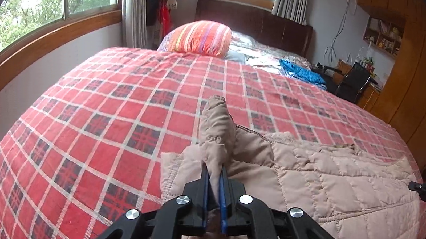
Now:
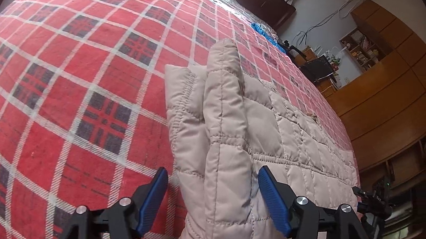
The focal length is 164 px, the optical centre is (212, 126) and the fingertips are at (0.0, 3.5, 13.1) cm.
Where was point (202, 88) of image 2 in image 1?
[187, 169]
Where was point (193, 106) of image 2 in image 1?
[175, 189]
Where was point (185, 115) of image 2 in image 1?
[168, 198]
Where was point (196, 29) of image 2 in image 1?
[200, 100]
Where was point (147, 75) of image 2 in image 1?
[150, 164]
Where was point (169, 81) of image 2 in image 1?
[161, 169]
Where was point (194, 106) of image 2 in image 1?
[176, 189]
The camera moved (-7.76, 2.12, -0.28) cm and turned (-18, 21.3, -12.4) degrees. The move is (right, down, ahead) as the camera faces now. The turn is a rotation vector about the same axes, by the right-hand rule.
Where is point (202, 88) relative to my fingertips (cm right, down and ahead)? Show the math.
Same point in image 1: (187, 169)
Lens distortion: small
With the camera's turn undone = (187, 169) rotated by (18, -21.3, 12.4) degrees = (115, 104)
Disparity in x = 115 - 202 = -87 px
Pixels from centre = 115 - 212 = -97 px
Depth = (focal length * move right - pixels from centre * move ahead) / disparity = (164 * (-7.76) - (-97) * (-0.28)) / (-87) = (-1272.64 - 27.16) / (-87) = -1299.8 / (-87) = 14.9 cm
Right of the camera = (x - centre x) * depth / focal length = (202 - 212) * 14.9 / 164 = -0.9 cm
Down from the camera = (y - centre y) * depth / focal length = (88 - 126) * 14.9 / 164 = -3.5 cm
Offset = (right, down, depth) - fingertips = (-0.9, -3.5, 14.9) - (0.0, 3.5, 13.1) = (-0.9, -7.0, 1.8) cm
Between the fingers? no
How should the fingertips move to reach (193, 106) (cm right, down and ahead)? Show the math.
Same point in image 1: (175, 189)
Lens distortion: small
With the camera's turn undone = (175, 189) rotated by (18, -21.3, 12.4) degrees = (97, 123)
Disparity in x = 97 - 193 = -96 px
Pixels from centre = 97 - 212 = -115 px
Depth = (focal length * move right - pixels from centre * move ahead) / disparity = (164 * (-7.76) - (-115) * (-0.28)) / (-96) = (-1272.64 - 32.2) / (-96) = -1304.84 / (-96) = 13.6 cm
Right of the camera = (x - centre x) * depth / focal length = (193 - 212) * 13.6 / 164 = -1.6 cm
Down from the camera = (y - centre y) * depth / focal length = (106 - 126) * 13.6 / 164 = -1.7 cm
Offset = (right, down, depth) - fingertips = (-1.6, -1.7, 13.6) - (0.0, 3.5, 13.1) = (-1.6, -5.2, 0.5) cm
Between the fingers? no
